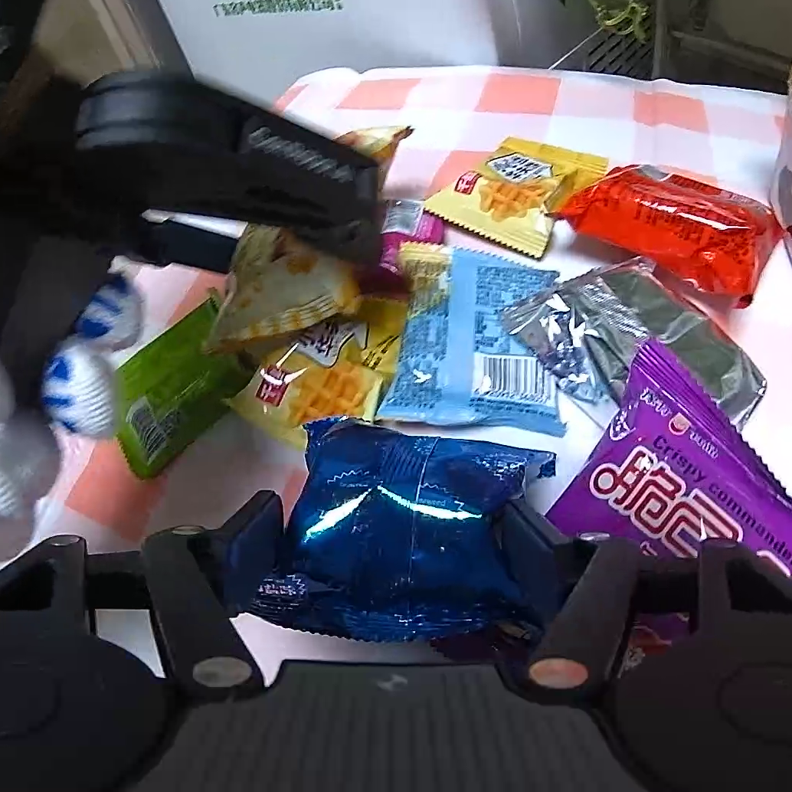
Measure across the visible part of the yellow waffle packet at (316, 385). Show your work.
True span ≈ 7.0 cm
Opposite edges: (249, 421), (400, 343)
Span in the image = √((400 − 249)² + (421 − 343)²) = 170 px
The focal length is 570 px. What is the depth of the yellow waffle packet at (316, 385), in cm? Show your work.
Depth = focal length × true span / span in the image = 570 × 7.0 / 170 = 23.5 cm
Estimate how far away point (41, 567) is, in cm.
7.5
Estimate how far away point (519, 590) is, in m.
0.113
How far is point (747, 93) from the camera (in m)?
0.335
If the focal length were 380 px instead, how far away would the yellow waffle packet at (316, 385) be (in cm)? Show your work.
Depth = focal length × true span / span in the image = 380 × 7.0 / 170 = 15.6 cm
